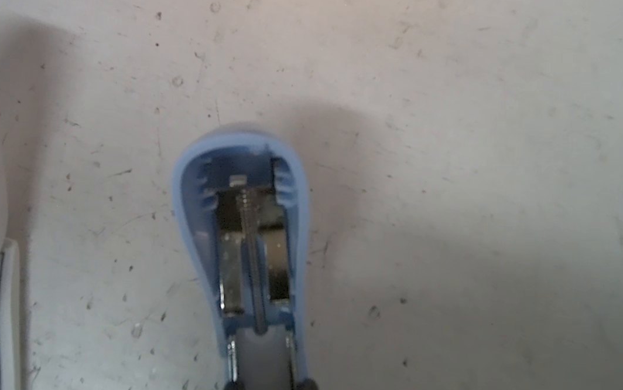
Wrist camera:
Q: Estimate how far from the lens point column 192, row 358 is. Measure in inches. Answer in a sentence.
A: In camera coordinates, point column 192, row 358 has a depth of 4.6 inches.
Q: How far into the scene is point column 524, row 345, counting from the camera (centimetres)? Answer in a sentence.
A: Looking through the camera, point column 524, row 345 is about 12.7 centimetres away.
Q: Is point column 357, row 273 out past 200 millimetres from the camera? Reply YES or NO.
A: NO
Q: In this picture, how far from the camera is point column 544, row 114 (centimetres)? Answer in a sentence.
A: The distance from the camera to point column 544, row 114 is 13.9 centimetres.
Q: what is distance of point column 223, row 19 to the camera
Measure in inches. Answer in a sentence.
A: In this image, the depth of point column 223, row 19 is roughly 5.3 inches.
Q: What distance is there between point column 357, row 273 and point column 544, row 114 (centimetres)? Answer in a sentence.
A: A string stretched from point column 357, row 273 to point column 544, row 114 would measure 8.1 centimetres.
